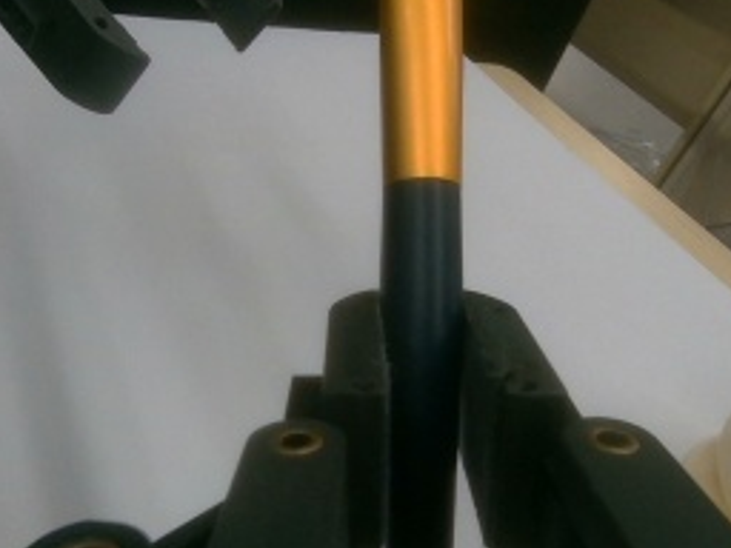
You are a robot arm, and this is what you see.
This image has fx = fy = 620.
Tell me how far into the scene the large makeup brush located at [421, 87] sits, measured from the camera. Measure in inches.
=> 3.4
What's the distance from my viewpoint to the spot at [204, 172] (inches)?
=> 14.2
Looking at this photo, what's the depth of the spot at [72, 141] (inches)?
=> 13.7
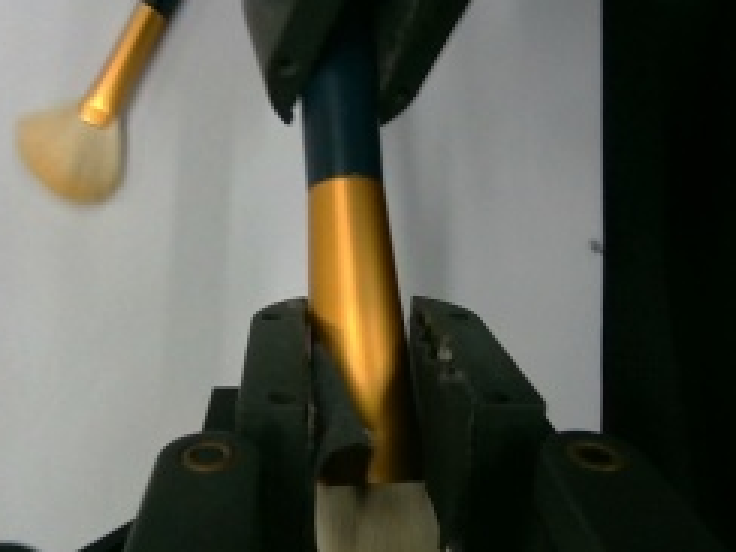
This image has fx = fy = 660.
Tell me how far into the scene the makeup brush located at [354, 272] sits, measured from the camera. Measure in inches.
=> 3.9
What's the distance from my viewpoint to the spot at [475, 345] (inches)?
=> 3.5
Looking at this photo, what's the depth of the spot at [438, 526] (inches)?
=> 3.3
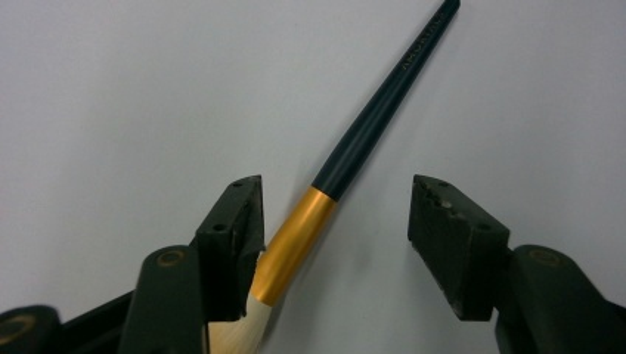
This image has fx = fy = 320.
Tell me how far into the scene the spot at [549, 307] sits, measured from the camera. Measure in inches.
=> 2.0
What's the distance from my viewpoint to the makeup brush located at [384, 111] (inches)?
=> 5.1
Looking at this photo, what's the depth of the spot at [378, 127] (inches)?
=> 5.1
